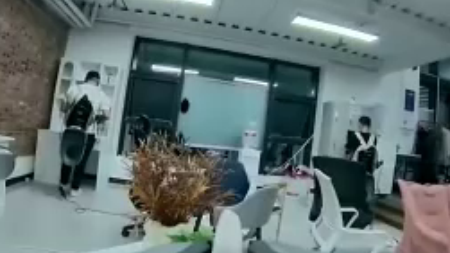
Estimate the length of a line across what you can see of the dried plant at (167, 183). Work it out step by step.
True size ≈ 18.5 cm
Edges: (131, 170), (217, 201)
Size in pixels = √((217 - 131)² + (201 - 170)²) = 91 px
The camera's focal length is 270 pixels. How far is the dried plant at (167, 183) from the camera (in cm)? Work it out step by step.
Distance = focal length · true size / size in pixels = 270 · 18.5 / 91 = 54.9 cm
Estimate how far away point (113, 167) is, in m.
4.07
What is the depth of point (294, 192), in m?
4.05
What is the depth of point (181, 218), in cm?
53.0
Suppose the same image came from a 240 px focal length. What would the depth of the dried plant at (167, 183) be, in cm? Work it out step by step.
Distance = focal length · true size / size in pixels = 240 · 18.5 / 91 = 48.8 cm
